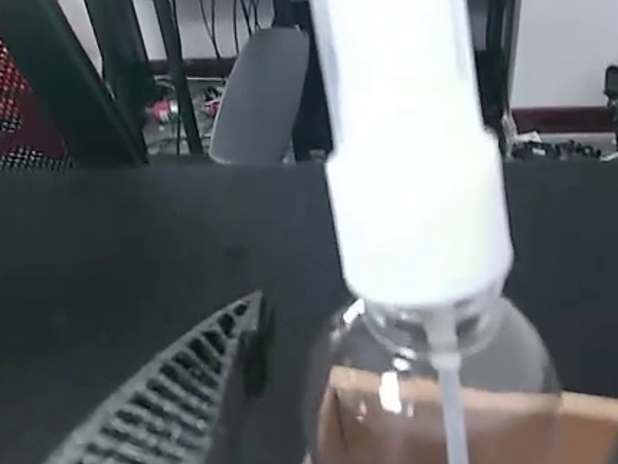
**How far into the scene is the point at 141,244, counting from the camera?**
approx. 27.3 centimeters

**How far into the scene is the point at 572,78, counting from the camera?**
approx. 154.2 centimeters

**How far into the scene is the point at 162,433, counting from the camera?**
approx. 9.5 centimeters

